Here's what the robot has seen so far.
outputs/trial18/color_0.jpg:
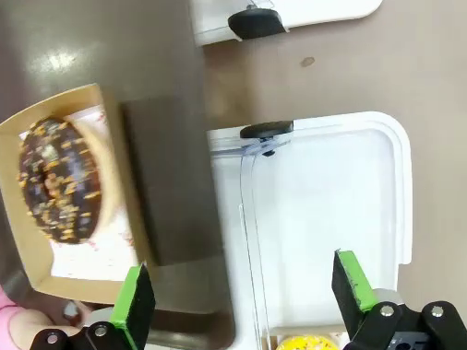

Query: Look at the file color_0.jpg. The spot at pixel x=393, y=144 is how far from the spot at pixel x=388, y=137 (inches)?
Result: 0.3
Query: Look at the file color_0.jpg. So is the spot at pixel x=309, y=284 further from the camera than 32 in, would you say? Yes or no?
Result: No.
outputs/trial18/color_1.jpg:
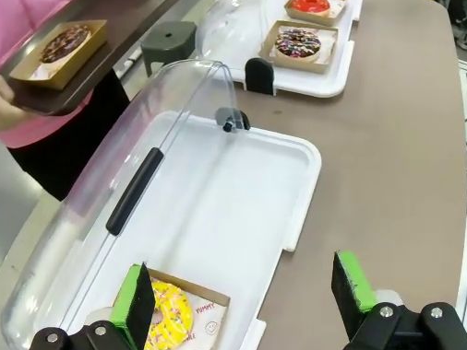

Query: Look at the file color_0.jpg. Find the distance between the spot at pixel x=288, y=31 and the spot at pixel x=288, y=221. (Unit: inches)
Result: 9.0
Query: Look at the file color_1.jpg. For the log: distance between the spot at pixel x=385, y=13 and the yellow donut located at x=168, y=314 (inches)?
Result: 32.7
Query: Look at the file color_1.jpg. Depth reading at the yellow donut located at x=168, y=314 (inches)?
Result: 15.2
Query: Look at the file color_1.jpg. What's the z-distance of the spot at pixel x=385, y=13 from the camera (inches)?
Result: 28.6
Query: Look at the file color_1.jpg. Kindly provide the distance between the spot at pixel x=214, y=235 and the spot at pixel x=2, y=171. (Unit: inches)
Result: 80.9
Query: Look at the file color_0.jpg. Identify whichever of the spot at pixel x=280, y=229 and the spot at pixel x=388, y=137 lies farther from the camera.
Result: spot at pixel x=280, y=229
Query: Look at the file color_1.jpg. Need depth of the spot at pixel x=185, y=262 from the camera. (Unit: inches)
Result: 18.0
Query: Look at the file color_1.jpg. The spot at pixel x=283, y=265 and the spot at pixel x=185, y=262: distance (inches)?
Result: 5.4
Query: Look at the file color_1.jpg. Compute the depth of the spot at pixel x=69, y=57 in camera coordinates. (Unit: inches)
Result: 16.7
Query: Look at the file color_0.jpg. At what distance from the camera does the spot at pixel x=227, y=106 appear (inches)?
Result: 16.0
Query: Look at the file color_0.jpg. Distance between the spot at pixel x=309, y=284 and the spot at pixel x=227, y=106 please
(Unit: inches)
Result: 9.9
